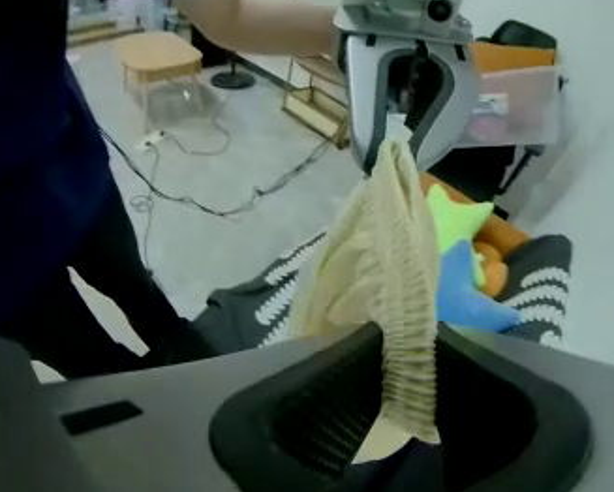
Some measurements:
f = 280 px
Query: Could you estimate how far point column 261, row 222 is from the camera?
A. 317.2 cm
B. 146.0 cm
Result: B. 146.0 cm
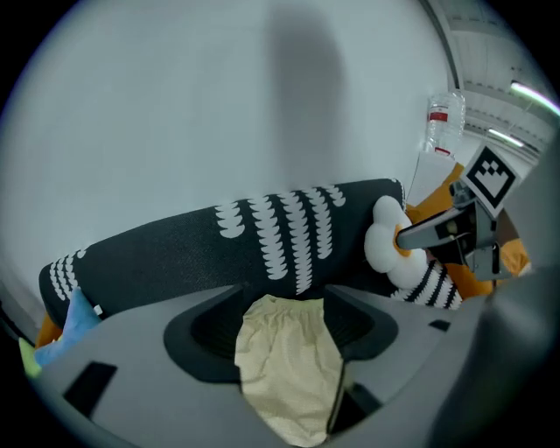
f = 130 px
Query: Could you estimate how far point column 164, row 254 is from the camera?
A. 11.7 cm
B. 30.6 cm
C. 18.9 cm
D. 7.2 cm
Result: C. 18.9 cm
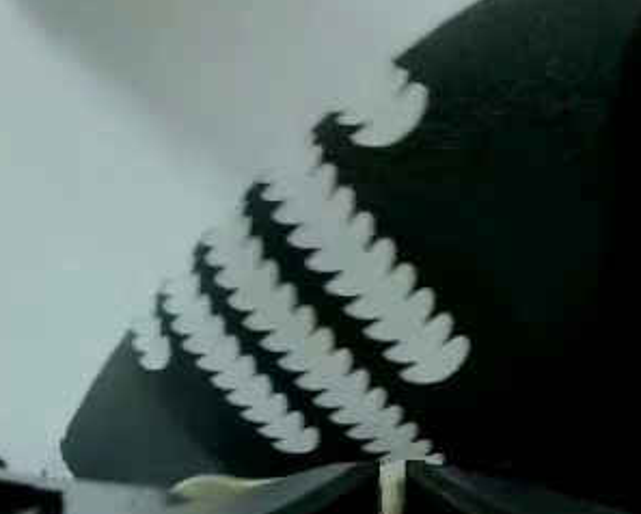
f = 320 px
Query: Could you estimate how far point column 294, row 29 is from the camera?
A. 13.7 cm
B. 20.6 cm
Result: B. 20.6 cm
